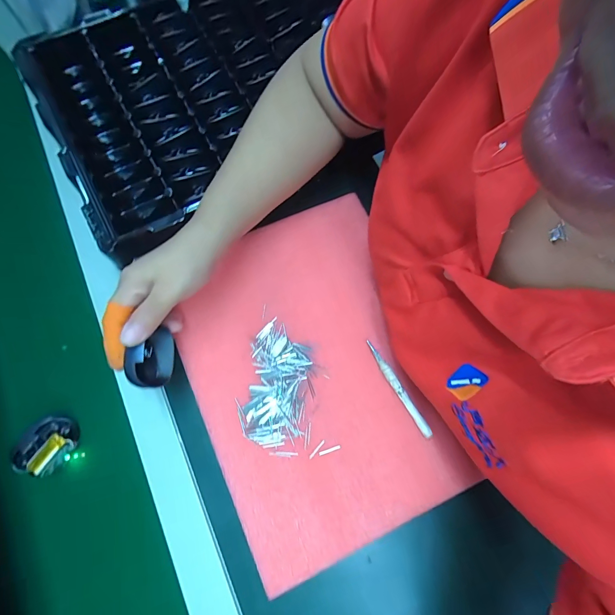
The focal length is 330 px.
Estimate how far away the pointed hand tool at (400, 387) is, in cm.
34.0
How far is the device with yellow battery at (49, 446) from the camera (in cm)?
31.7
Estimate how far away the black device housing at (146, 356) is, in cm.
29.1
